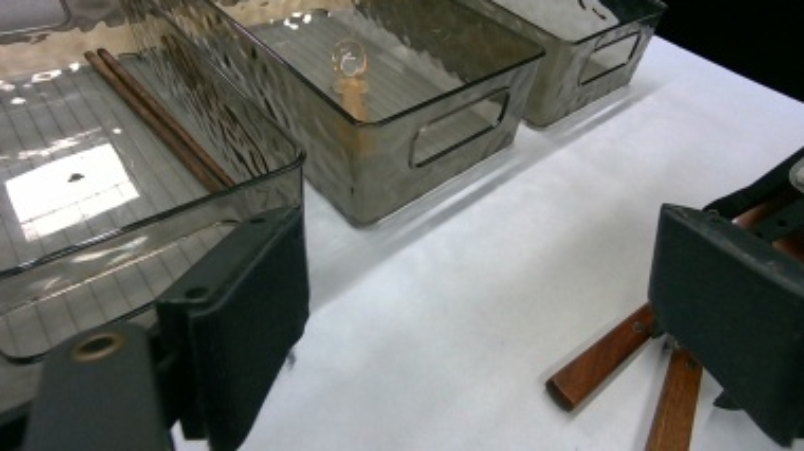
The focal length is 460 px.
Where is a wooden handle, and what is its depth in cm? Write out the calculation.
Location: (675, 409)
Edge pixels: (660, 398), (695, 405)
Apparent size = √((695 - 660)² + (405 - 398)²) = 36 px
Physical size ≈ 1.6 cm
Distance from the camera = focal length × physical size / apparent size = 460 × 1.6 / 36 = 20.4 cm
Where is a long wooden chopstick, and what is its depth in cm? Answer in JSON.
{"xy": [212, 176], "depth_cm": 27.5}
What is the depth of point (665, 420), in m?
0.204
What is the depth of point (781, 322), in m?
0.067
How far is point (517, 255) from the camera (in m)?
0.274
